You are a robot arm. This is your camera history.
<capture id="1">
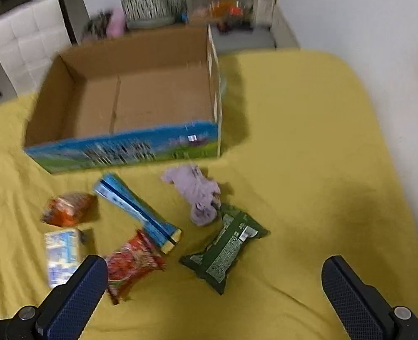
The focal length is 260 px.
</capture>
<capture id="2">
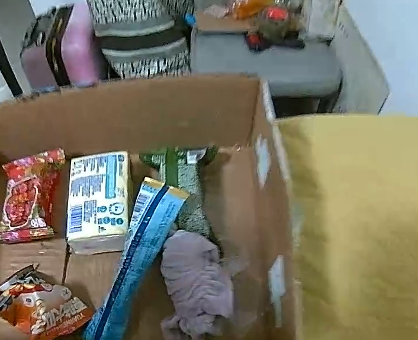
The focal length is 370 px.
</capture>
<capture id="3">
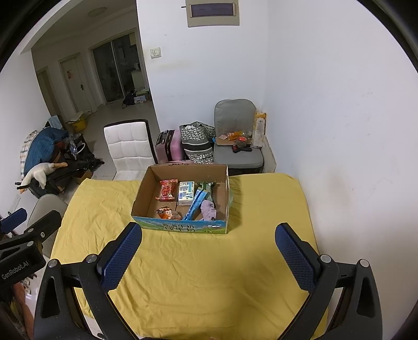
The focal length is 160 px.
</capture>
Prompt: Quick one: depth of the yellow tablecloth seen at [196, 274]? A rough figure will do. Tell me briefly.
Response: It's roughly 516 millimetres from the lens.

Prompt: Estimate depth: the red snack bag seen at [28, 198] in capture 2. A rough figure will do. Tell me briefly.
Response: Roughly 399 millimetres.

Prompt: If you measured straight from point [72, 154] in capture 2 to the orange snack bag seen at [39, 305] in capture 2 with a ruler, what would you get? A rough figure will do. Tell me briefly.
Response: Straight line: 199 millimetres.

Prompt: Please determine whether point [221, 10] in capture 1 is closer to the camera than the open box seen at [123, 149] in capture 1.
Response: no

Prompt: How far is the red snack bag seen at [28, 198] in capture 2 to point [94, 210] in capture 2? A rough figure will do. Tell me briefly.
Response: It comes to 96 millimetres.

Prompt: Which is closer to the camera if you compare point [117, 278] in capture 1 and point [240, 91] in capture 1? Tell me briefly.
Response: The nearer one is point [117, 278] in capture 1.

